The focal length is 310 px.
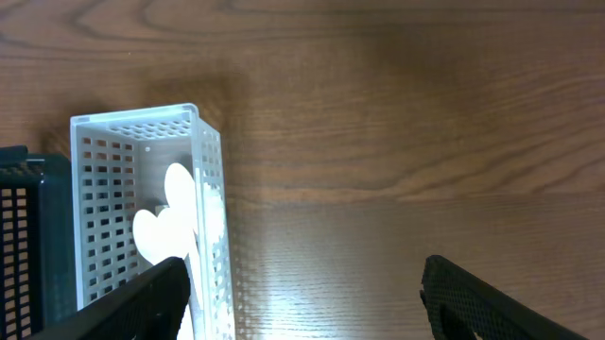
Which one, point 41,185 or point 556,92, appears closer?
point 556,92

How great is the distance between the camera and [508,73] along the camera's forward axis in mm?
334

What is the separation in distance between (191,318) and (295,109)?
0.27 metres

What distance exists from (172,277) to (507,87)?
37.9cm

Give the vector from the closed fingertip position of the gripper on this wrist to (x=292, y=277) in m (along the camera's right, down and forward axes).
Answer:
(-0.008, 0.088, 0.251)

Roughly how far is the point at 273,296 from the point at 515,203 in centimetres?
28.3

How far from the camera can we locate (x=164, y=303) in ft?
0.28

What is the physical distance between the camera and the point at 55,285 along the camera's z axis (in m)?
0.36

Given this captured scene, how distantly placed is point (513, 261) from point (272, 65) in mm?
342

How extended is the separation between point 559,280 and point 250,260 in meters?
0.33

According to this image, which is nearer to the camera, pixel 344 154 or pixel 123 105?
pixel 344 154

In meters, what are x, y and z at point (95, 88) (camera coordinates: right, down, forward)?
(-0.253, -0.100, 0.378)

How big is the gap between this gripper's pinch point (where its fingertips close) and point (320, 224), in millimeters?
253

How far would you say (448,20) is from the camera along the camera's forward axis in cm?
34.2

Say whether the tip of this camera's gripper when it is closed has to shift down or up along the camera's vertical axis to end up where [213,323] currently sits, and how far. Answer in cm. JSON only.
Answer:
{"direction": "down", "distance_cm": 10.6}

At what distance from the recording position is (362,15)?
351 mm

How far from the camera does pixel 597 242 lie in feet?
1.04

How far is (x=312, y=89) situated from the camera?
1.158 ft

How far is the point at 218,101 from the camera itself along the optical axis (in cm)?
36.3

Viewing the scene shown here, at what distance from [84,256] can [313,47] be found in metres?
0.32

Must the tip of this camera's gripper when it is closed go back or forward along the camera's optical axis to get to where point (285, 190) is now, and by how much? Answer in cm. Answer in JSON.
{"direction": "forward", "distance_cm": 25.6}

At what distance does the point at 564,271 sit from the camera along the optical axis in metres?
0.32

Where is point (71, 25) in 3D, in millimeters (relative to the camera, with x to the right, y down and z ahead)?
(-289, -181, 384)

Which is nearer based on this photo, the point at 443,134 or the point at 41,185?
the point at 443,134

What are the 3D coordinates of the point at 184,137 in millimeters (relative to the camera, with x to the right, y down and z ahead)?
(-136, -37, 362)
